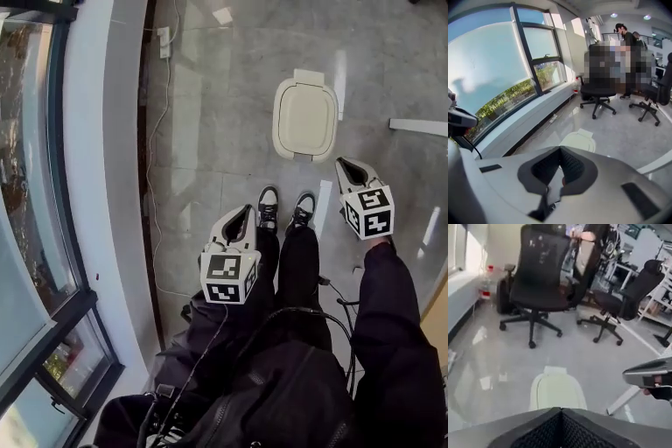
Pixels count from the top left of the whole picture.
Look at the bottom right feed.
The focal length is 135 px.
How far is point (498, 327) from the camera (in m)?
1.32
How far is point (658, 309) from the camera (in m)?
2.93
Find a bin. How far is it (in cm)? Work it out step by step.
Pixel: (555, 389)
Edge pixels: (530, 388), (580, 387)
Span in the image = sqrt((580 - 530)**2 + (388 - 387)**2) = 50 px
Physical span ~ 21.5 cm
Depth = focal length * physical span / span in the image = 135 * 21.5 / 50 = 58.0 cm
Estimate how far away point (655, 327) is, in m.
3.01
